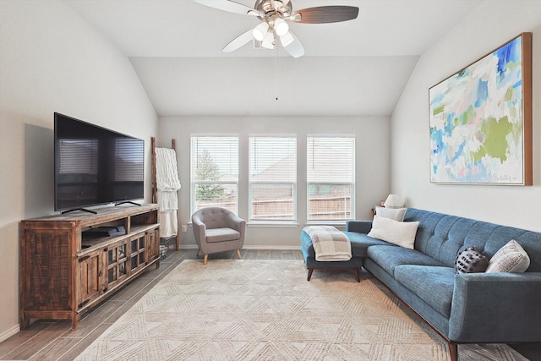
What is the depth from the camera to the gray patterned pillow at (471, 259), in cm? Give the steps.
Opposite edges: (455, 260), (488, 260)
Real size across the line of sight ≈ 27.6 cm
Size in pixels = 488 - 455 = 33 px
Focal length ≈ 270 px
Depth = focal length * real size / size in pixels = 270 * 27.6 / 33 = 225.8 cm
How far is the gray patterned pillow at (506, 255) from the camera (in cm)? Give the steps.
Opposite edges: (488, 262), (530, 261)
Real size across the line of sight ≈ 29.6 cm
Size in pixels = sqrt((530 - 488)^2 + (262 - 261)^2) = 42 px
Depth = focal length * real size / size in pixels = 270 * 29.6 / 42 = 190.3 cm
